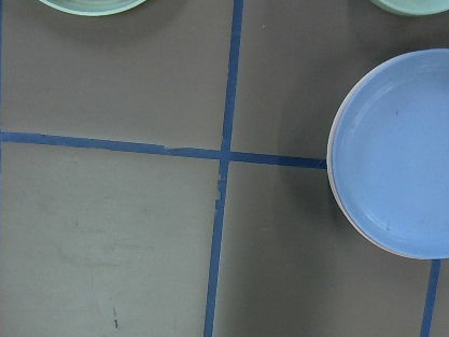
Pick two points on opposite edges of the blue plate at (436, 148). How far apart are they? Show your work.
True span ~ 20.5 cm
Edges: (435, 50), (435, 257)
Apparent span = 257 - 50 = 207 px
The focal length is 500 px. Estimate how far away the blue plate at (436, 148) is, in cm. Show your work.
Distance = focal length * true span / apparent span = 500 * 20.5 / 207 = 49.5 cm
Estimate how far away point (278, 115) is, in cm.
52.7
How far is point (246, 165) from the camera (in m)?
0.535
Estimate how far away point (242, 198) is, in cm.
54.0
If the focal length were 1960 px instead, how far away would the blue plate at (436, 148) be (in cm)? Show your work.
Distance = focal length * true span / apparent span = 1960 * 20.5 / 207 = 194.1 cm
